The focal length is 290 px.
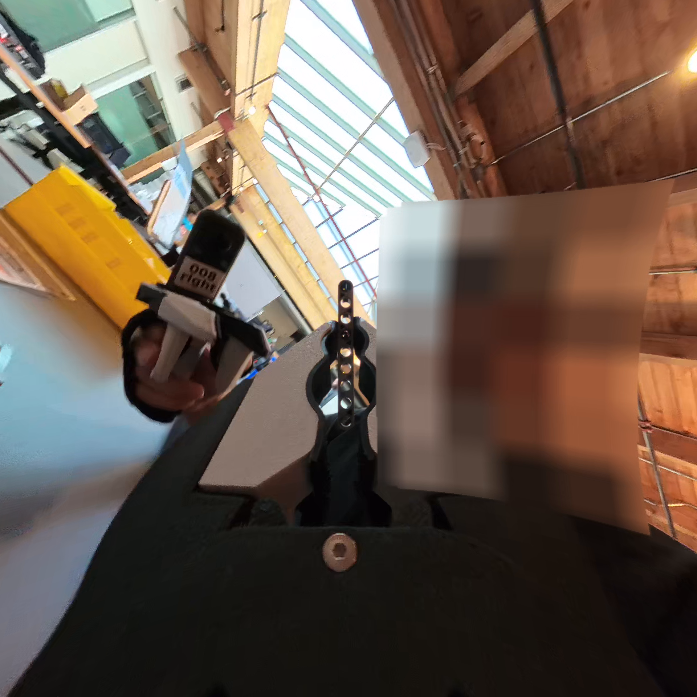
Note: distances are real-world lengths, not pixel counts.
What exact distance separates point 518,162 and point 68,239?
3.087 m

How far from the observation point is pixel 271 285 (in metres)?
4.107

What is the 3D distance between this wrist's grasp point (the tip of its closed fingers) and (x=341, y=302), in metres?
0.010

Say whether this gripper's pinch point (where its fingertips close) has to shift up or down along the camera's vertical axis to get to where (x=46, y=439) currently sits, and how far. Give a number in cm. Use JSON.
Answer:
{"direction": "down", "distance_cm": 8.3}

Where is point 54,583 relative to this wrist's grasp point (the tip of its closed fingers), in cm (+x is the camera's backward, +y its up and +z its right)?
(-1.1, -14.6, -16.4)

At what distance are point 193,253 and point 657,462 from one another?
465.4 centimetres

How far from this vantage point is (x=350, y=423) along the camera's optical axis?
146mm

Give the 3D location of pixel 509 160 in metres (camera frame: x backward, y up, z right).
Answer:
(-2.520, 1.619, 1.387)

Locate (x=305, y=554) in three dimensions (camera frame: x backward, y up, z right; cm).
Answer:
(-5.0, -3.5, -0.7)

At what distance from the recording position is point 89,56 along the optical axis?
4.444m

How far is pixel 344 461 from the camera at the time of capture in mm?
398

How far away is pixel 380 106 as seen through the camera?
4902 mm

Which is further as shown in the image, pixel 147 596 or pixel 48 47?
pixel 48 47

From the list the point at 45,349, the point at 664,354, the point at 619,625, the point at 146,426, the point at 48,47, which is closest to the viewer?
the point at 619,625

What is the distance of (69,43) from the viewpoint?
162.26 inches

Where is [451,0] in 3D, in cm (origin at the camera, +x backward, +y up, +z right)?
(-217.1, 258.6, 76.7)

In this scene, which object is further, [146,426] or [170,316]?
[146,426]

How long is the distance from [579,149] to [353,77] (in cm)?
447.2

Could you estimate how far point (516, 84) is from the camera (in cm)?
216.1

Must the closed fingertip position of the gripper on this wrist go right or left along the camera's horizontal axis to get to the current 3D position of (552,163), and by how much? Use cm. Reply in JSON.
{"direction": "right", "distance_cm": 158.4}

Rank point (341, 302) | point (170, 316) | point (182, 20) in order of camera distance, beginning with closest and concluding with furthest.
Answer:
1. point (341, 302)
2. point (170, 316)
3. point (182, 20)

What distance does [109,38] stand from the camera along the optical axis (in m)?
4.418

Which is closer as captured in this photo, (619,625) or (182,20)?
(619,625)

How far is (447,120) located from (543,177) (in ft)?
2.973

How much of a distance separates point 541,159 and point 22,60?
11.938 ft

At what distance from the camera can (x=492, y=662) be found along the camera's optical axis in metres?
0.039

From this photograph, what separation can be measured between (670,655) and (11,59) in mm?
3014
